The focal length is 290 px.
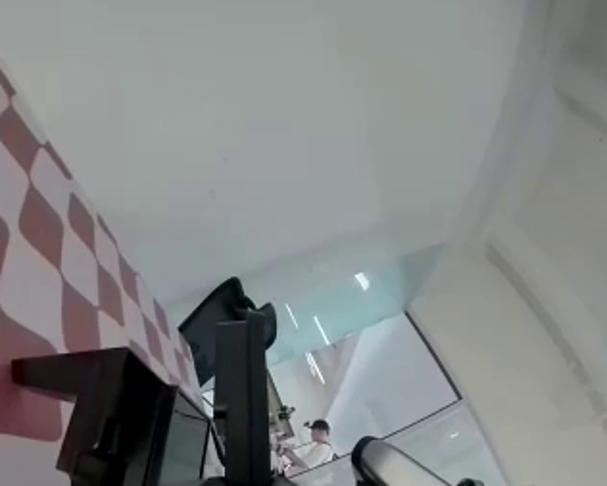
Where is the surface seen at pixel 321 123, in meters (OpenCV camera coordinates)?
(0.079, -0.473, 1.190)

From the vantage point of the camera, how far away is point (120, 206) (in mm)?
970

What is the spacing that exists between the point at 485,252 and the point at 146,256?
2.916 meters

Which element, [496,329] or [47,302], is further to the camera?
[496,329]

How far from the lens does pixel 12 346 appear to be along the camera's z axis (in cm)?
12.3

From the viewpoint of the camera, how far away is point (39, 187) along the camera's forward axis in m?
0.252

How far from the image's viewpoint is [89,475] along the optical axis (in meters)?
0.073

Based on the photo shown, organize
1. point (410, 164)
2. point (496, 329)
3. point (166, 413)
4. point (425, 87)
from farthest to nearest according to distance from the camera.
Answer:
point (496, 329) > point (410, 164) > point (425, 87) > point (166, 413)

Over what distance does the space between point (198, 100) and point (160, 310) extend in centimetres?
70.9

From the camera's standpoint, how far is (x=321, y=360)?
336.2 cm

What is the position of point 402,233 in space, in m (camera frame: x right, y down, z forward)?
(0.623, -0.075, 1.883)

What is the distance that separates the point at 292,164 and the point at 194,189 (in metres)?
0.411

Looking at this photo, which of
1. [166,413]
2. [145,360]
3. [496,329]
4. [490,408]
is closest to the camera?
[166,413]

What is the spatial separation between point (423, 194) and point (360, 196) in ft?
1.526

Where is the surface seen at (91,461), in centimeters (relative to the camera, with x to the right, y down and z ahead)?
(-8.7, 8.6, 7.5)

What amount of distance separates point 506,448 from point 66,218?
2754 millimetres

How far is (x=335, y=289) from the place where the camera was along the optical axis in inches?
76.22

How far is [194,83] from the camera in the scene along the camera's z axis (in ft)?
2.886

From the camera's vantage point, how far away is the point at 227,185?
1.159 m

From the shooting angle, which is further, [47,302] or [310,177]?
[310,177]

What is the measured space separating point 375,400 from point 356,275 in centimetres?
141.0

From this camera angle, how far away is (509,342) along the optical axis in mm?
2212

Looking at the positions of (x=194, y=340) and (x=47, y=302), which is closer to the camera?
(x=47, y=302)
